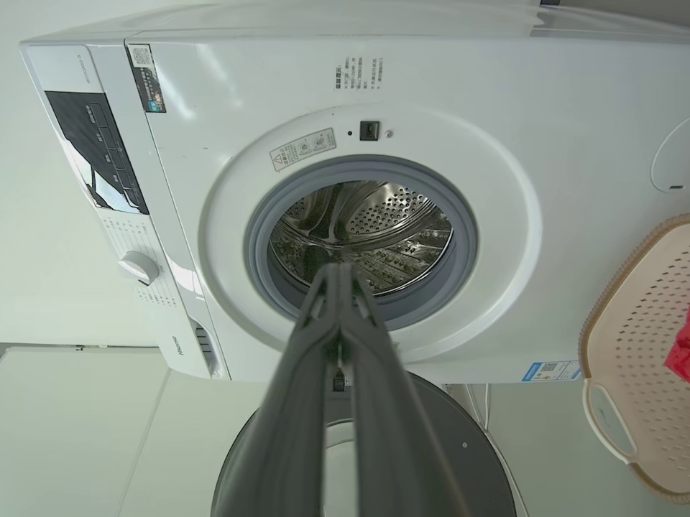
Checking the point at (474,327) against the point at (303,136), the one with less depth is the point at (303,136).
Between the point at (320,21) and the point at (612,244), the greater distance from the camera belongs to the point at (612,244).
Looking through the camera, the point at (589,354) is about 54.2 centimeters away.
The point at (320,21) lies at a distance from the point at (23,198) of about 131.8 centimeters.
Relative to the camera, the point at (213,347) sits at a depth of 64.3 centimeters.
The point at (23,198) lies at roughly 114.9 centimeters from the camera.
